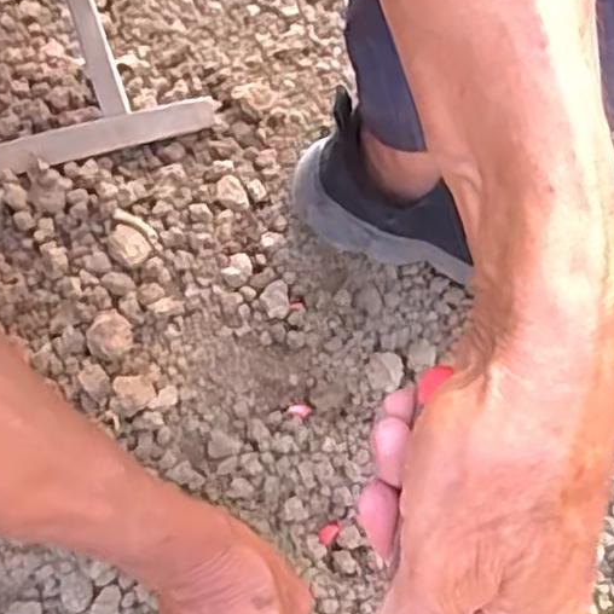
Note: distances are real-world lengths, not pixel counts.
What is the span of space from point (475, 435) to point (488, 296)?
0.131 ft

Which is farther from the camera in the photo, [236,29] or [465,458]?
[236,29]

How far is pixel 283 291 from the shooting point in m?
0.591

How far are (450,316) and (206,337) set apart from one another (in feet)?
0.591

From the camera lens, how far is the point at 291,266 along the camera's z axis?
60.2cm

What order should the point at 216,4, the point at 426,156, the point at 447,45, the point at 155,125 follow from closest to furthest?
the point at 447,45, the point at 426,156, the point at 155,125, the point at 216,4

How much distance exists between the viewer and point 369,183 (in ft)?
1.741

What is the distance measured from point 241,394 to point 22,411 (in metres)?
0.243

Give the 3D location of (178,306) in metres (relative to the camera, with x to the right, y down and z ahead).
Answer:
(-0.095, 0.000, 0.590)

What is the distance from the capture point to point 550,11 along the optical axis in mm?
210

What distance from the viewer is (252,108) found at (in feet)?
2.096

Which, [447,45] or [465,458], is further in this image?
[447,45]

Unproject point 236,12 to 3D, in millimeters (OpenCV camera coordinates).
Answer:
(-60, -250, 686)

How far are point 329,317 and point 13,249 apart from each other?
24.4 centimetres

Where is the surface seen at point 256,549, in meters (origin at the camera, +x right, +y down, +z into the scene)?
(-0.028, 0.134, 0.437)

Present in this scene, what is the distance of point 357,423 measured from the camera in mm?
547

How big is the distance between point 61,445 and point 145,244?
0.889 feet

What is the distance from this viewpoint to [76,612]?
505 mm

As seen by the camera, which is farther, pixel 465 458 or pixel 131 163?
pixel 131 163

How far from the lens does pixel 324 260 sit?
60.5cm

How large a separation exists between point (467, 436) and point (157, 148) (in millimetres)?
488

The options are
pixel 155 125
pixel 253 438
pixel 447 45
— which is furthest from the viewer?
pixel 155 125

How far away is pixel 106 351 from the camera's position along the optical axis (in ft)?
1.860
